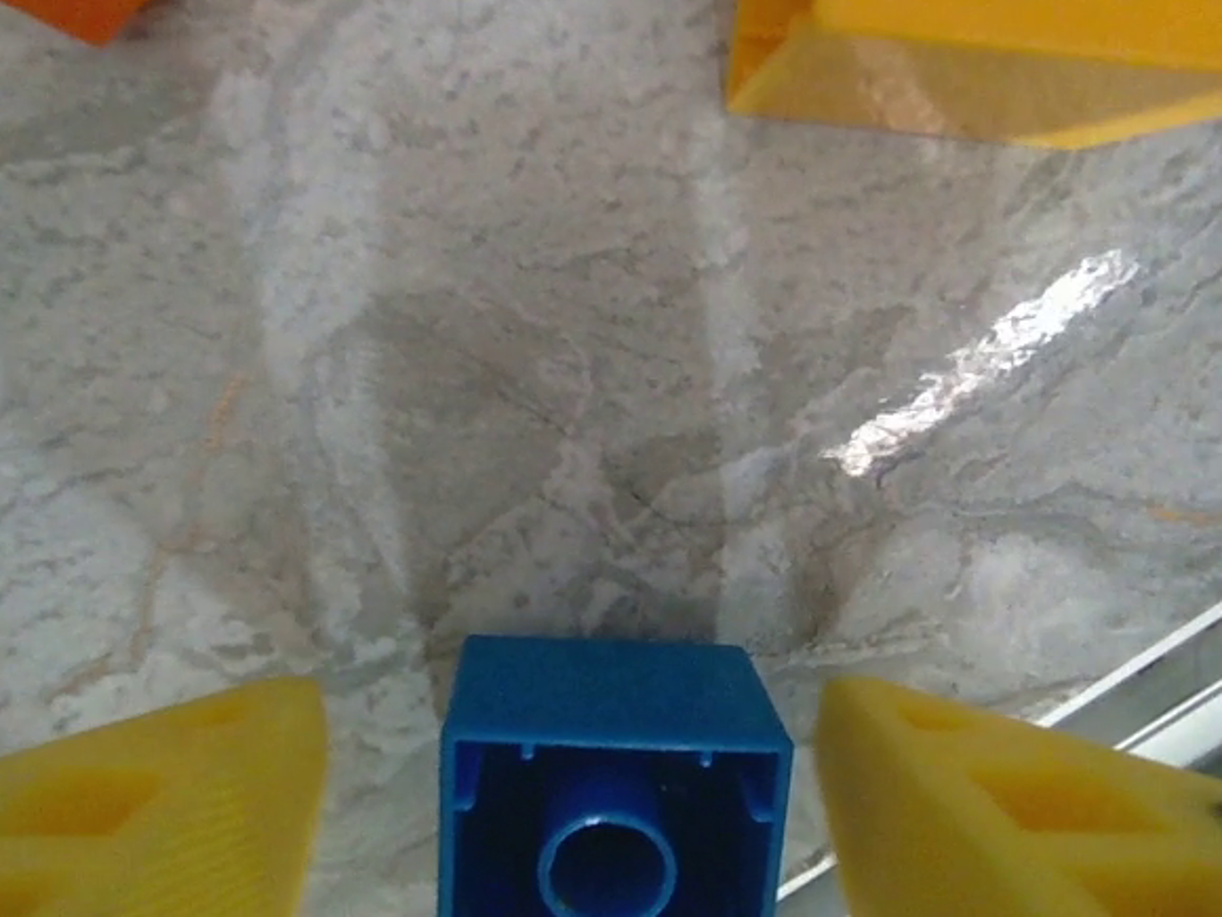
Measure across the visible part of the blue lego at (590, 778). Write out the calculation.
Actual size ≈ 3.2 cm
Edges: (440, 776), (788, 782)
Size in pixels = √((788 − 440)² + (782 − 776)²) = 348 px
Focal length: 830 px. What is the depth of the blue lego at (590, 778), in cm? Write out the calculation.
Distance = focal length × actual size ÷ size in pixels = 830 × 3.2 ÷ 348 = 7.6 cm
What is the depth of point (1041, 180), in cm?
8.8
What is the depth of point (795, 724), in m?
0.098
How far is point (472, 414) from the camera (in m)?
0.092
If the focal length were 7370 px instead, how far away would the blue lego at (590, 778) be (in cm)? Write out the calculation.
Distance = focal length × actual size ÷ size in pixels = 7370 × 3.2 ÷ 348 = 67.8 cm
